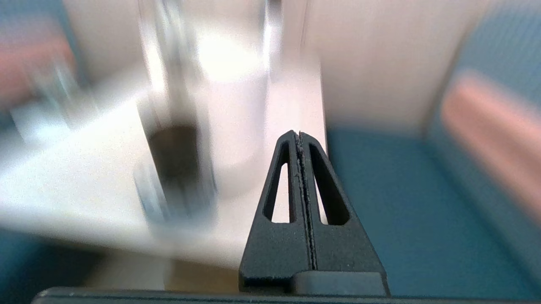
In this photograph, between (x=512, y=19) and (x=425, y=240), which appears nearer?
(x=425, y=240)

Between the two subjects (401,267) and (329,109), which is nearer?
(401,267)

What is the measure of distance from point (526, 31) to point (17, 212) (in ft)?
4.71

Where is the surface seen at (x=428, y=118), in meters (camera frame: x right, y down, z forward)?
(0.837, -0.182, 1.442)

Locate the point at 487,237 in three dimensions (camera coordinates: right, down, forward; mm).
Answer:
(670, 266, 835)

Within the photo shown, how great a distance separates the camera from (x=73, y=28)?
1.37 metres

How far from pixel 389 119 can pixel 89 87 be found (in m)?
1.53

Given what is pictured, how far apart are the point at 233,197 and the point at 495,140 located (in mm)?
991

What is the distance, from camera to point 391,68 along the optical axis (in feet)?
4.36

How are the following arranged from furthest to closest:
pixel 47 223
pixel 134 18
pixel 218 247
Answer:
pixel 134 18 → pixel 47 223 → pixel 218 247

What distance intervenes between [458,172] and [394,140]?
0.29 meters

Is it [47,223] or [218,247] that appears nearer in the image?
[218,247]

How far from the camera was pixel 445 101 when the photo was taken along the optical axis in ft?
4.06

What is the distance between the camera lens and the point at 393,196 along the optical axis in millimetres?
949

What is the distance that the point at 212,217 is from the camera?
41.8 centimetres

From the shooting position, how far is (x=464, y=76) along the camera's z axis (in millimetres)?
1133

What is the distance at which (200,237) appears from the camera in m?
0.39

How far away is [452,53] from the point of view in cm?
126.6

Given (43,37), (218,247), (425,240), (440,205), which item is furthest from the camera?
(43,37)

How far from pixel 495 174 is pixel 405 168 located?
293 millimetres

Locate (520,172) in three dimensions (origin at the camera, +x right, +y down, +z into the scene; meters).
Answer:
(0.789, 0.065, 0.853)

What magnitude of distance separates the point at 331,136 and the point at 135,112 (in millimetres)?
857

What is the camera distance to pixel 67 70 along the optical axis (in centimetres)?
119.4
